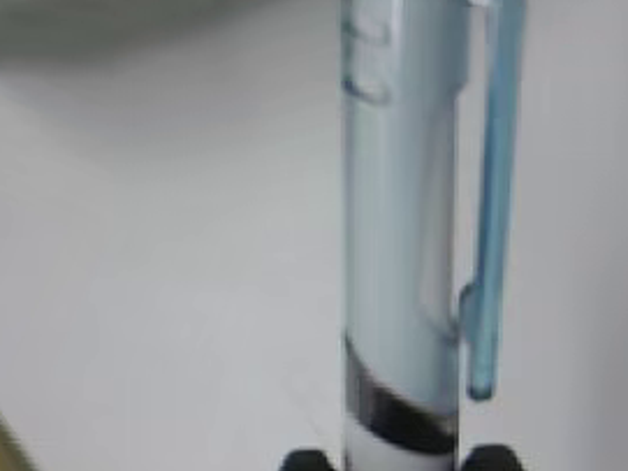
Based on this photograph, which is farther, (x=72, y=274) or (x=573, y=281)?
(x=72, y=274)

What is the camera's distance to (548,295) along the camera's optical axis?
9.51 inches

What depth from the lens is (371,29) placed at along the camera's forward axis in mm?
98

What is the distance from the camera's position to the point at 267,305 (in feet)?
0.835

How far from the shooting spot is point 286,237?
254 millimetres

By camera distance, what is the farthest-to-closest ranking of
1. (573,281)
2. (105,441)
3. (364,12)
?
1. (105,441)
2. (573,281)
3. (364,12)

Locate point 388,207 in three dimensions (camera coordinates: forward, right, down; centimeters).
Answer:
(10.1, 0.7, -0.2)

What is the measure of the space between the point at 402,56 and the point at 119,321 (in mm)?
176

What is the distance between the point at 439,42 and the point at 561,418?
0.159 metres

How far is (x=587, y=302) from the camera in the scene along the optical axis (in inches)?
9.44

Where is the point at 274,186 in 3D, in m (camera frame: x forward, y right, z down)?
(0.254, -0.009, -0.011)

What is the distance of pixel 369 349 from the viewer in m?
0.105

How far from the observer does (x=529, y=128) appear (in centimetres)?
24.2

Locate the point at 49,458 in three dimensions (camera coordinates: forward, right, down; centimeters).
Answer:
(26.5, -6.0, 5.1)

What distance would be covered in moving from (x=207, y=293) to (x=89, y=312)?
28 mm

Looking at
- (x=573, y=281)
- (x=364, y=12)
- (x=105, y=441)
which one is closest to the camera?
(x=364, y=12)

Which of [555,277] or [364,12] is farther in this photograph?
[555,277]

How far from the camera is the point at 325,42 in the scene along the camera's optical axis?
9.89 inches

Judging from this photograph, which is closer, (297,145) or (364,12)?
(364,12)

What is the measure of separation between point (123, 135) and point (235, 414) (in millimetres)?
67

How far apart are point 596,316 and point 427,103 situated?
5.99 inches

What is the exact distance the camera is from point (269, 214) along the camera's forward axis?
25.4cm

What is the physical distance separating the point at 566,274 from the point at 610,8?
5.7 centimetres
